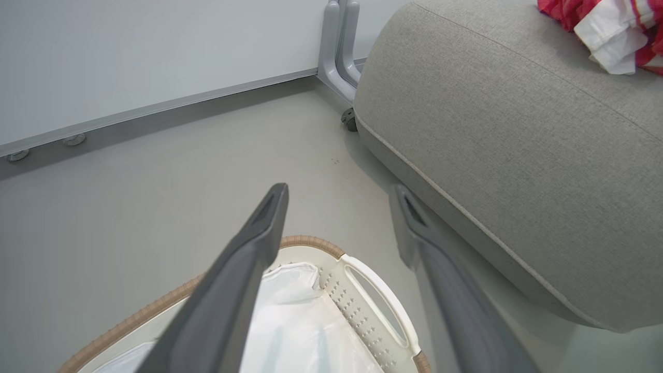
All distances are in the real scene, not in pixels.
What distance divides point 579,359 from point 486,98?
1.518 feet

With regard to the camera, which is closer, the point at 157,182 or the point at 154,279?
the point at 154,279

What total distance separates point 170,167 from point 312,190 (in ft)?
0.925

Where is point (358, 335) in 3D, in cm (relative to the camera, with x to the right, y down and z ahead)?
(3.2, 19.4, 30.9)

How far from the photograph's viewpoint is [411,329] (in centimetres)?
23.5

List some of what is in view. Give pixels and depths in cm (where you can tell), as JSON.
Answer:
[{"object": "seat", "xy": [492, 113], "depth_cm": 31.5}, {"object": "basket", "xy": [373, 290]}, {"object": "metal leg", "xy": [329, 45], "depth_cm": 63.8}]

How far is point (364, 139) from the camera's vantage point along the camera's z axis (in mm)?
528

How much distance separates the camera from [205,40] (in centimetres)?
46.3

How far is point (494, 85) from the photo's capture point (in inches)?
12.17

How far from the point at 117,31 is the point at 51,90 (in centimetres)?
13.6

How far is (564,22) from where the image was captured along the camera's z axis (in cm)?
31.1

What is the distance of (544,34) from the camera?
0.990ft

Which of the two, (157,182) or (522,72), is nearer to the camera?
(522,72)

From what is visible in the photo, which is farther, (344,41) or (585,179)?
(344,41)

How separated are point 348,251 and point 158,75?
0.469 m

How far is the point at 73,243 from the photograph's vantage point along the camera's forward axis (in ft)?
1.217

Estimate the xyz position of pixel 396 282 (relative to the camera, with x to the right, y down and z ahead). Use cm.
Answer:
(10.9, 17.6, 42.8)

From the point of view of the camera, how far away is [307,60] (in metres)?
0.645
